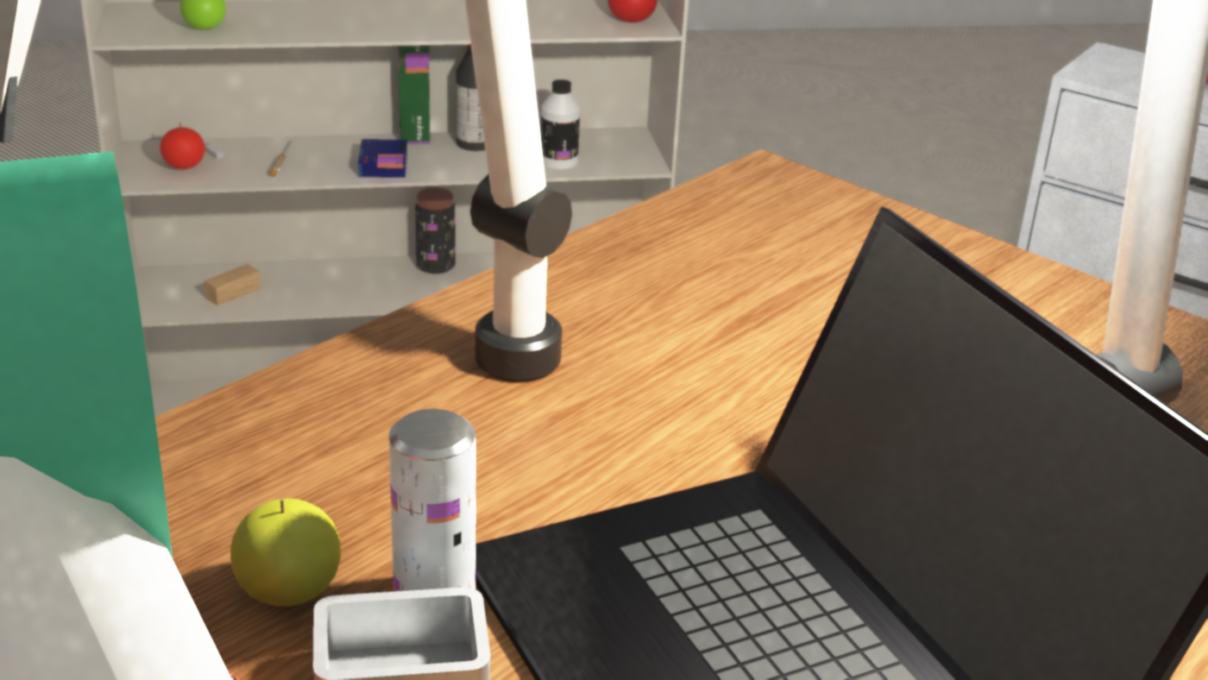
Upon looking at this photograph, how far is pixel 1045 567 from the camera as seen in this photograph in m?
0.890

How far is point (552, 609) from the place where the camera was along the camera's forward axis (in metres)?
0.974

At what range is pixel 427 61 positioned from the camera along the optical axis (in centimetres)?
235.4

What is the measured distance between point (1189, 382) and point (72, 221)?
44.61 inches

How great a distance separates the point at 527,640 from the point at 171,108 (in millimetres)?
1647

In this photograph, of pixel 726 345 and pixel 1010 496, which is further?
pixel 726 345

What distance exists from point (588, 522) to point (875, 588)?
0.660 feet

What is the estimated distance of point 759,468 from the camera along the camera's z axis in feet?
3.656

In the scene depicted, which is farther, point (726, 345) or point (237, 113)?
point (237, 113)

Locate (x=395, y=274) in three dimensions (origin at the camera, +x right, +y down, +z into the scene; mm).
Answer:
(-346, -108, 2511)

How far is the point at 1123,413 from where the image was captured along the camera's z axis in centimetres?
86.0

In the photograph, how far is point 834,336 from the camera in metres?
1.066

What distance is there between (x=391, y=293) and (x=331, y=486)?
1.379 metres

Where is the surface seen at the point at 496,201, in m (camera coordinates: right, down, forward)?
(-0.083, -0.107, 1.165)

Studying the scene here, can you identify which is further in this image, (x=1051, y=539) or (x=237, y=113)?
(x=237, y=113)

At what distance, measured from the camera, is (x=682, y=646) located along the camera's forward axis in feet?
3.114

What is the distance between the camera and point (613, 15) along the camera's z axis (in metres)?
2.322
